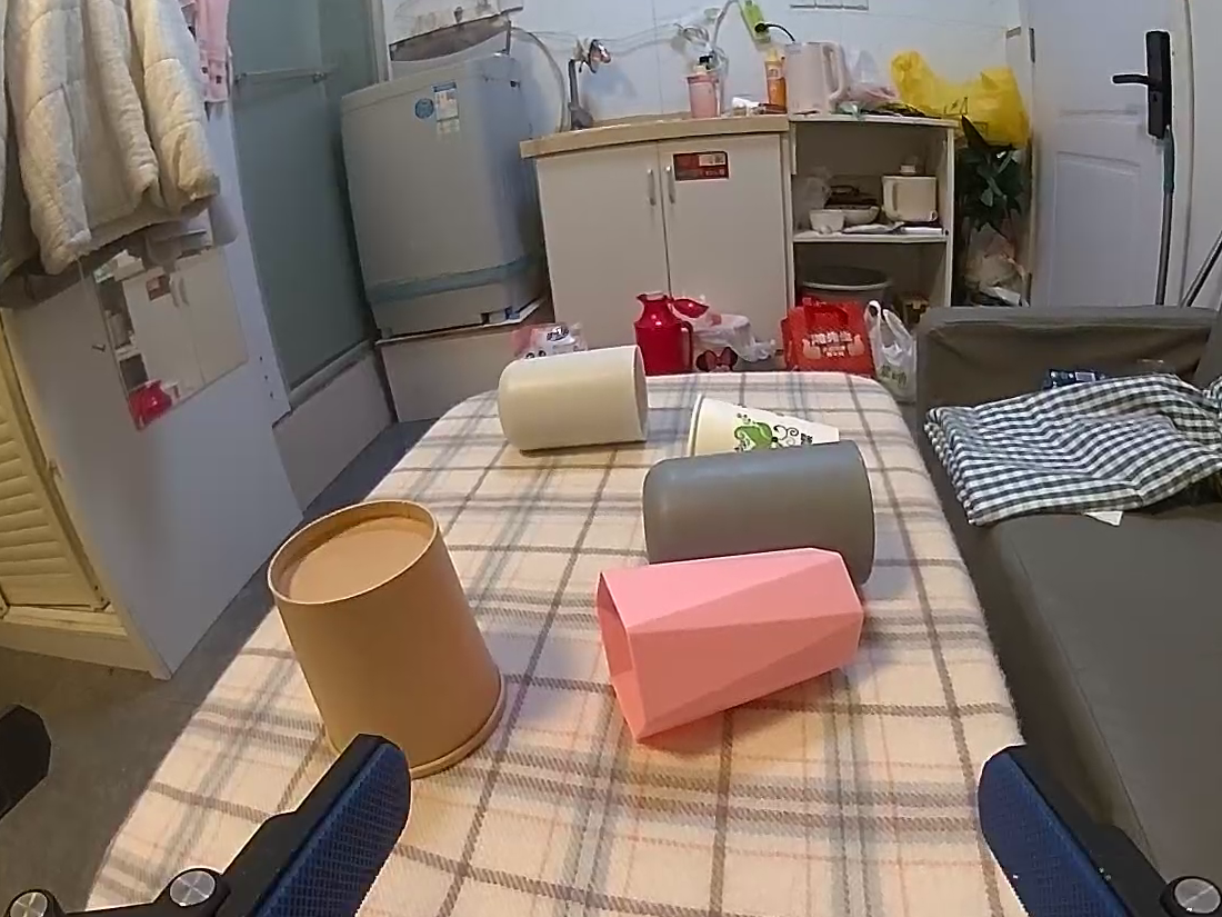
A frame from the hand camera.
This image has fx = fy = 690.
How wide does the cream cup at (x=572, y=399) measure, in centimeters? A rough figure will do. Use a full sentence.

Width-wise, the cream cup at (x=572, y=399) comes in at 7 cm.

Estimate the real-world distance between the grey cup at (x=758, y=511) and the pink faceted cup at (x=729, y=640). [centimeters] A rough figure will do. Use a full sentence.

Measured point to point, the grey cup at (x=758, y=511) and the pink faceted cup at (x=729, y=640) are 8 cm apart.

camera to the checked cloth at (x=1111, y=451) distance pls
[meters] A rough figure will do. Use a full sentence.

The checked cloth at (x=1111, y=451) is at a depth of 0.77 m.

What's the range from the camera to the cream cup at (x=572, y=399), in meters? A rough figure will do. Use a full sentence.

Looking through the camera, the cream cup at (x=572, y=399) is about 0.46 m away.

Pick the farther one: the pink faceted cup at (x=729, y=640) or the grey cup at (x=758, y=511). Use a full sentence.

Between the pink faceted cup at (x=729, y=640) and the grey cup at (x=758, y=511), the one lying at greater depth is the grey cup.

